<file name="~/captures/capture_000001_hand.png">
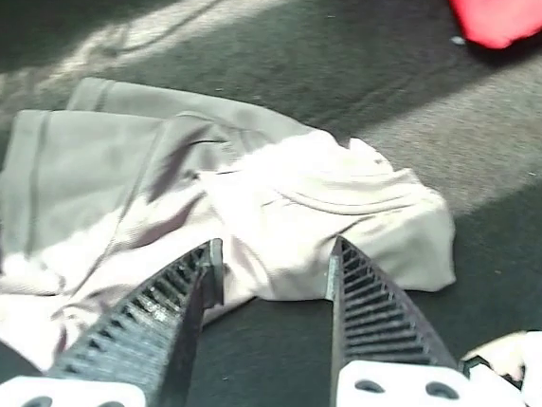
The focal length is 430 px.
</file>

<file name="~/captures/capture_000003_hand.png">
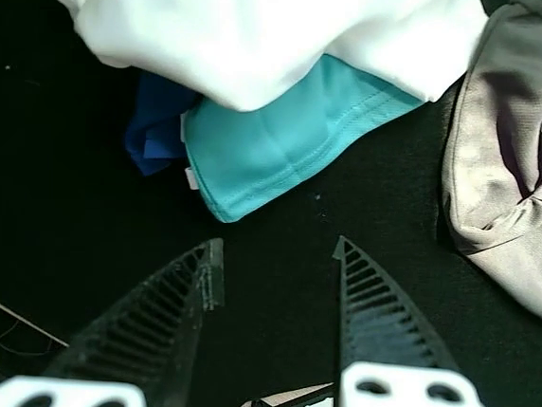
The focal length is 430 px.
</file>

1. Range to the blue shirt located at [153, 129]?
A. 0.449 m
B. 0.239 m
B
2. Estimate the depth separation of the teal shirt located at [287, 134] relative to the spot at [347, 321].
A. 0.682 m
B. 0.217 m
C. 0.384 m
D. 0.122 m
D
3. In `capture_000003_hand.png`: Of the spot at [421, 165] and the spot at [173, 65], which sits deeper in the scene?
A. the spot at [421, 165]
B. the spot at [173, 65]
A
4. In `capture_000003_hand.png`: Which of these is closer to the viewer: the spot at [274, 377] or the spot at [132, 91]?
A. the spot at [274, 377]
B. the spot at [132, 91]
B
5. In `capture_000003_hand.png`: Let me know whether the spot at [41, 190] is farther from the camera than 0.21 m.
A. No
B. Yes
B
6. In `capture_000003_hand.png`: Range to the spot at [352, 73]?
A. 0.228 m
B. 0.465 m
A
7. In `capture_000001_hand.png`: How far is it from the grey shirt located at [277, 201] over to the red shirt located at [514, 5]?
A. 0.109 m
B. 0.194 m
B
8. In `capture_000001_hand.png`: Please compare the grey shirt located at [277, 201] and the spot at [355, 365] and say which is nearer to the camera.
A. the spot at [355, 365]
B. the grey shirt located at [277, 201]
A
